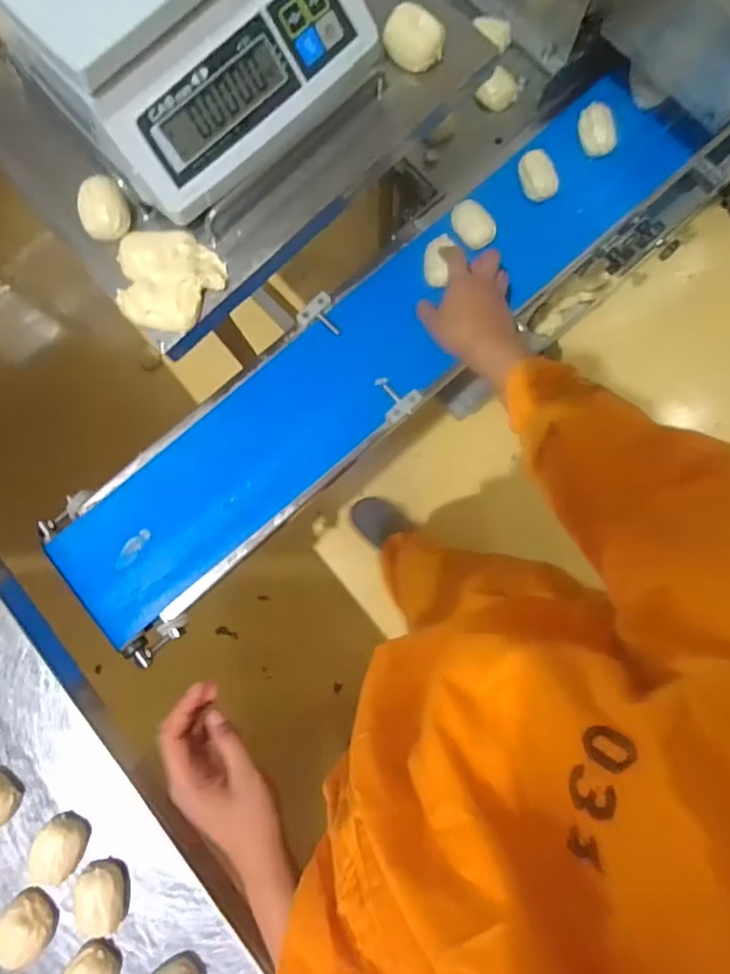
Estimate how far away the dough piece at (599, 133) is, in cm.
70.8
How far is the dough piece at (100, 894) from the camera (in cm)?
53.0
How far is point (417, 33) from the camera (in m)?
0.507
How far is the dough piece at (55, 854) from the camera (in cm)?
53.7
